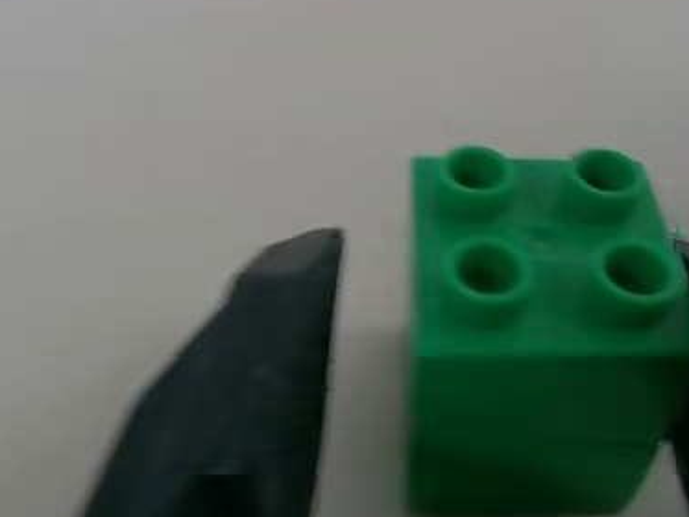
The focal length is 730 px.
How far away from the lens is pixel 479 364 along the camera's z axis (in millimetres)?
75

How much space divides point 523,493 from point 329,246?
4.0 cm

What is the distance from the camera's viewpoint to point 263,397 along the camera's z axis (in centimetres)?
6.6

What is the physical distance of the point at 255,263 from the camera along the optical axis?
80 millimetres

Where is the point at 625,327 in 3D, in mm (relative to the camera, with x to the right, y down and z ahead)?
(30, 7, 75)

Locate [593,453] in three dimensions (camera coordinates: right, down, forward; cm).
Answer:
(2.9, 2.3, 8.3)

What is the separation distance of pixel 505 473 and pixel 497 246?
0.029 m

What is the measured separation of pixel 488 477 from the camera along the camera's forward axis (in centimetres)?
8.8

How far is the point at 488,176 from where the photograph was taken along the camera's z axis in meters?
0.090

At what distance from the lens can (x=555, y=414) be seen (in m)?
0.079

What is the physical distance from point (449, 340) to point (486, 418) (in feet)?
0.035

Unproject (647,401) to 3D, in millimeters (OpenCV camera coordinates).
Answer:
(33, 16, 77)

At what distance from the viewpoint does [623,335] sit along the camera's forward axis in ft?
0.243

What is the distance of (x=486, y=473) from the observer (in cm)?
8.8

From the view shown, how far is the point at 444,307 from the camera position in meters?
0.078

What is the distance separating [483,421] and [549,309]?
0.047 feet
